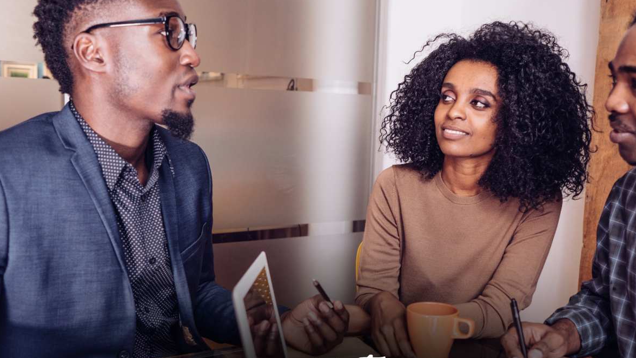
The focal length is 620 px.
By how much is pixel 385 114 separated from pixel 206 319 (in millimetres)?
2146

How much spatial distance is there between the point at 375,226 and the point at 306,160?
1413mm

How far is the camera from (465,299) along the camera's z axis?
1.84 meters

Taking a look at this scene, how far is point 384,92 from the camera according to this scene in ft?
11.6

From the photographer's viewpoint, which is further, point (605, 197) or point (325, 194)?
point (325, 194)

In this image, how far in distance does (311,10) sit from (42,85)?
1.37m

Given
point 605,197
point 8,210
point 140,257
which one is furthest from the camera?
point 605,197

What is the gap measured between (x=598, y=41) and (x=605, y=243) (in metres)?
1.57

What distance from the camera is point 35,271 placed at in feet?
4.21

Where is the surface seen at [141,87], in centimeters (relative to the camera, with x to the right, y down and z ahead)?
(-44, -23, 160)

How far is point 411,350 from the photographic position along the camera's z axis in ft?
4.08

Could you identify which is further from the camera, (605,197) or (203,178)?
(605,197)

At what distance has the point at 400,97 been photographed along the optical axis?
2405mm

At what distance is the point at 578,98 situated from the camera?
215cm

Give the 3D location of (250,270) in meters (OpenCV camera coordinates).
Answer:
(-0.10, 0.14, 0.94)

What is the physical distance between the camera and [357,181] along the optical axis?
11.6ft

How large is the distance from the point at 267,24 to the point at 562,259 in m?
1.90

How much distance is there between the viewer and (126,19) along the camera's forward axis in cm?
158

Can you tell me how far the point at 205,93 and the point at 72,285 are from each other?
1734 mm

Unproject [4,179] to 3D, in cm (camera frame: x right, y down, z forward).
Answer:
(-63, 0, 127)

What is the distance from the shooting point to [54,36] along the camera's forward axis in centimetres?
167

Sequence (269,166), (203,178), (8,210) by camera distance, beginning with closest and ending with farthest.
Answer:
(8,210)
(203,178)
(269,166)

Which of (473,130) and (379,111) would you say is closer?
(473,130)
